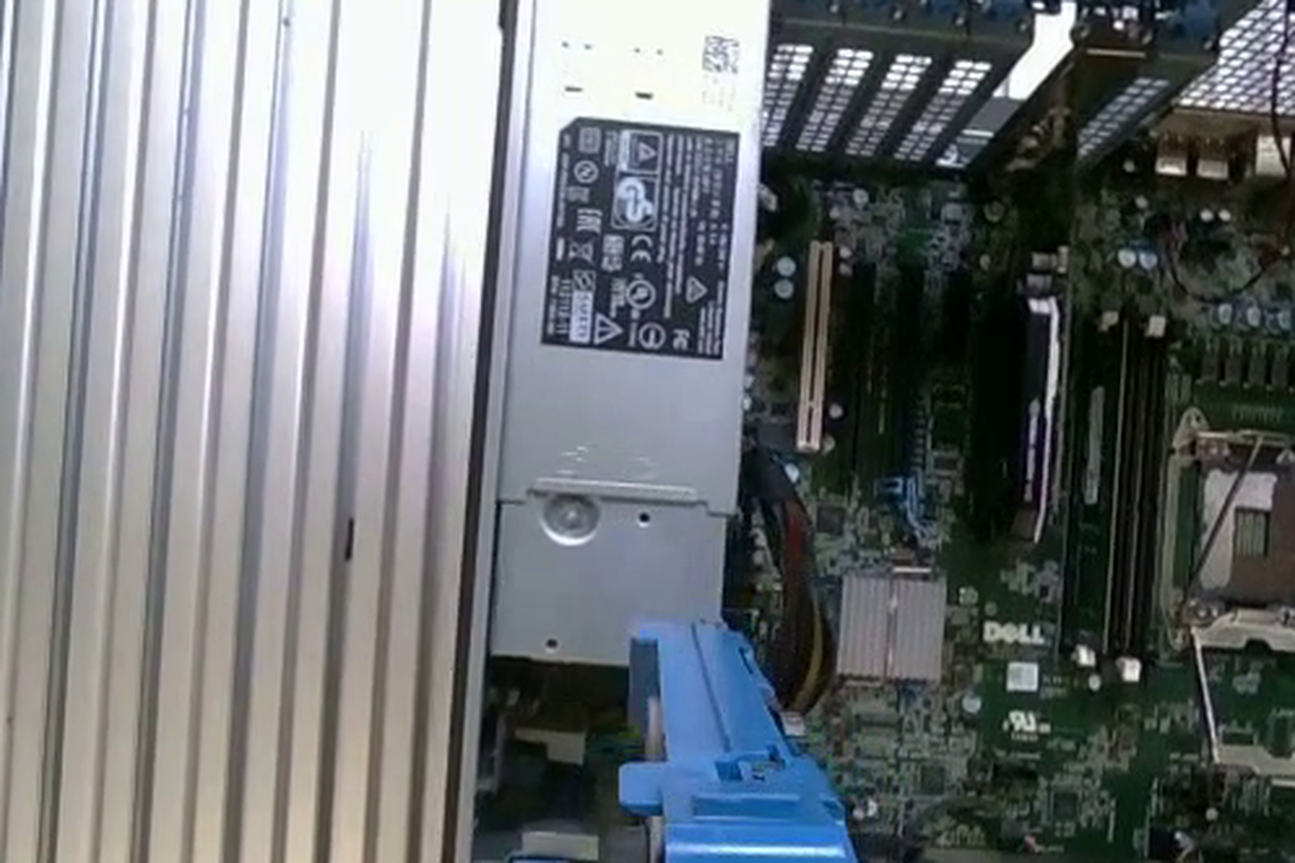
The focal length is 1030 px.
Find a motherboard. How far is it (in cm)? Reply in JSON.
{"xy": [1122, 547], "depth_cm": 43.6}
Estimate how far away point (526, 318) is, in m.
0.286
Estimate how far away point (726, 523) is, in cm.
29.0
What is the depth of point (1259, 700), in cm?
44.2
